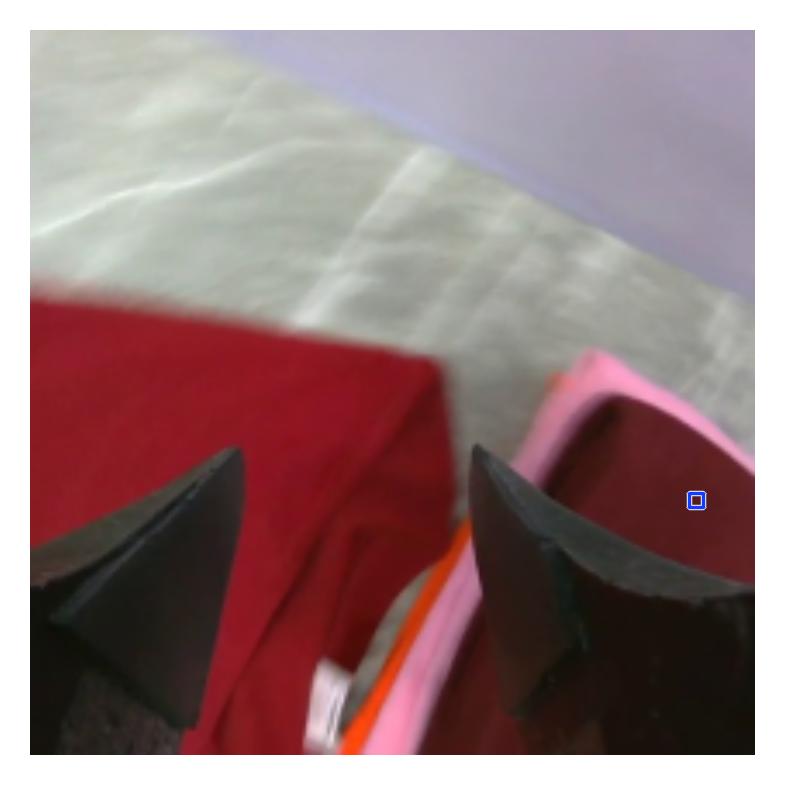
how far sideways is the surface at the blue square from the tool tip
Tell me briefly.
About 0.117m right.
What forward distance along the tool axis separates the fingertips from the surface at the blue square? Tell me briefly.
0.021m ahead.
